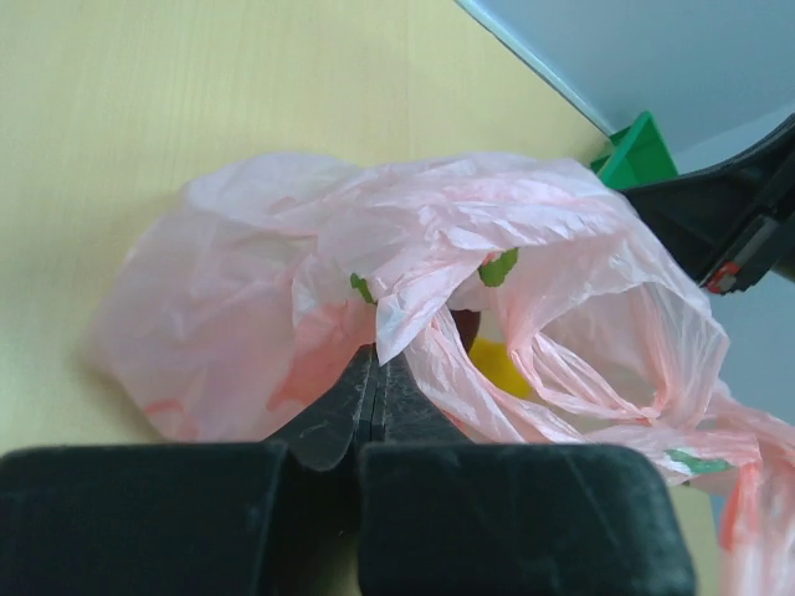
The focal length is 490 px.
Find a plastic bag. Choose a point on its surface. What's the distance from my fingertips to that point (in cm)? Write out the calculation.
Where the fingertips would meet: pixel (381, 358), depth ≈ 14.9 cm
Plastic bag: pixel (291, 236), depth ≈ 20.7 cm
Ahead = object depth − fingertip depth = 20.7 − 14.9 = 5.8 cm
Right of the fingertips ≈ -4.1 cm
Down from the fingertips ≈ -4.5 cm
Distance = √(ahead² + right² + down²) = √(5.8² + (-4.1)² + (-4.5)²) = 8.4 cm
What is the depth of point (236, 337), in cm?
21.9
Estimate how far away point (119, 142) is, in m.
0.263
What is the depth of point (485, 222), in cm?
14.6
